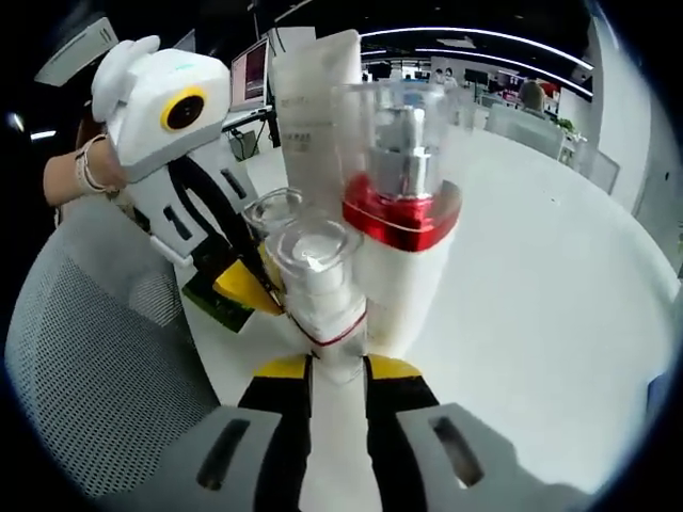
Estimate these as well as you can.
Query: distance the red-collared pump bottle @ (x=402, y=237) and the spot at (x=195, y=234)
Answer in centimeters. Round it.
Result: Roughly 11 centimeters
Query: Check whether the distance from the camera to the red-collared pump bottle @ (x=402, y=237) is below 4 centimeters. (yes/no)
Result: No
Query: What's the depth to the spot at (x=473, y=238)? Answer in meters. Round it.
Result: Roughly 0.24 meters
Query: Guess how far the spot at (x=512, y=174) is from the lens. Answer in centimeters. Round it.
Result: Roughly 38 centimeters
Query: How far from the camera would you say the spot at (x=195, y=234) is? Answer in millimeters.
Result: Roughly 111 millimeters
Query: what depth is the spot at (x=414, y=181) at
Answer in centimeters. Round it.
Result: Roughly 6 centimeters
